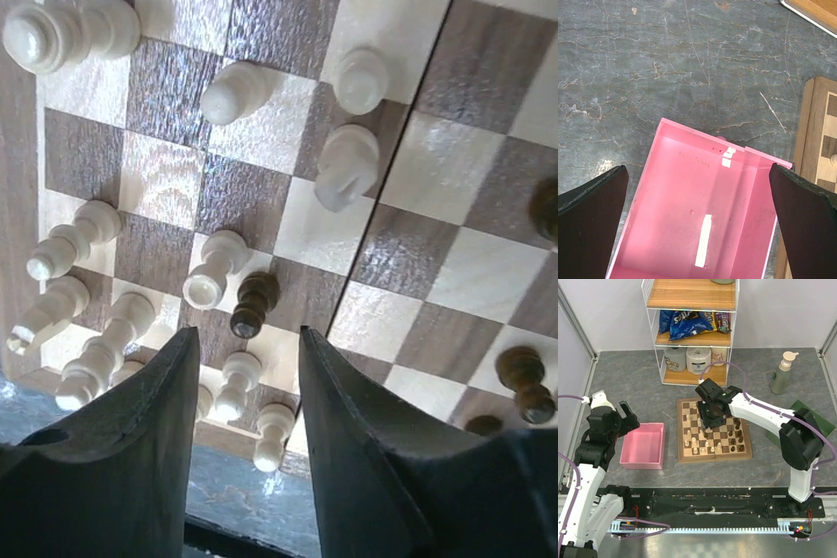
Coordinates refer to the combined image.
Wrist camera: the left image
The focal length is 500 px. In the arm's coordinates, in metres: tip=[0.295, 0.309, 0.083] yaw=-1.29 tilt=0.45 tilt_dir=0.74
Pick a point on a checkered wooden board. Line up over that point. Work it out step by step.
Checkered wooden board: at (462, 272)
Spot straight below the gripper: (269, 283)
Error right in the picture ≈ 0.066 m
Error up in the picture ≈ 0.007 m
Picture right, in the arm's axes = (cos(yaw), sin(yaw)) = (cos(-1.29), sin(-1.29)) = (0.277, -0.961)
Picture up, in the arm's axes = (-sin(yaw), cos(yaw)) = (0.961, 0.277)
Move = error right × picture right + error up × picture up = 0.066 × (0.277, -0.961) + 0.007 × (0.961, 0.277) = (0.025, -0.061) m
Target = tip + move = (0.295, 0.309) + (0.025, -0.061) = (0.320, 0.248) m
Distance to move = √(0.025² + (-0.061)²) = 0.066 m
Lined up already (within 0.02 m)? 0.066 ≥ 0.02, so no
